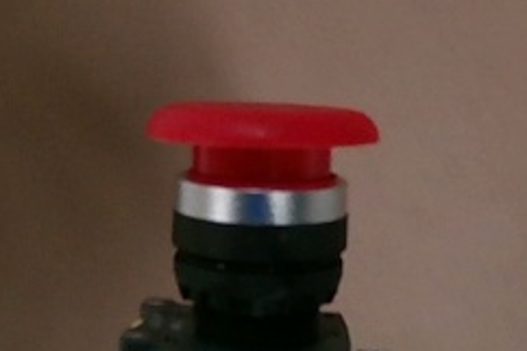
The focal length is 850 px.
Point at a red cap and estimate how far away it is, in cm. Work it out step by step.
Position in the image: (251, 147)
Opposite edges: (263, 103), (263, 186)
Apparent span = 186 - 103 = 83 px
Physical span ~ 1.4 cm
Depth = focal length * physical span / apparent span = 850 * 1.4 / 83 = 14.3 cm
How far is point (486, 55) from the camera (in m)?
0.361
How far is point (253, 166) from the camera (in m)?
0.139
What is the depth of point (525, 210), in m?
0.362
